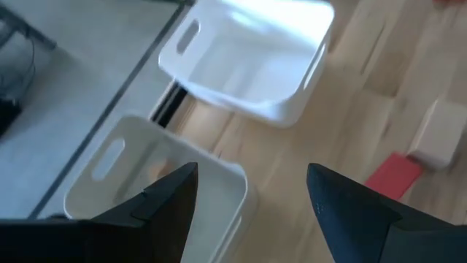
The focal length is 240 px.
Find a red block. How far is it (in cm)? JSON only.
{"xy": [398, 172], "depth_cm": 23.4}
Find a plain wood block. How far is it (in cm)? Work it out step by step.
Pixel: (435, 142)
Edge pixels: (426, 164), (451, 102)
Span in the image = √((451 − 426)² + (164 − 102)²) = 67 px
Actual span ≈ 6.5 cm
Distance from the camera = focal length × actual span / span in the image = 240 × 6.5 / 67 = 23.3 cm
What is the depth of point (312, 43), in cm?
32.0
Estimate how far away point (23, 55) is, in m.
2.533
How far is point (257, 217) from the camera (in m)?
0.275
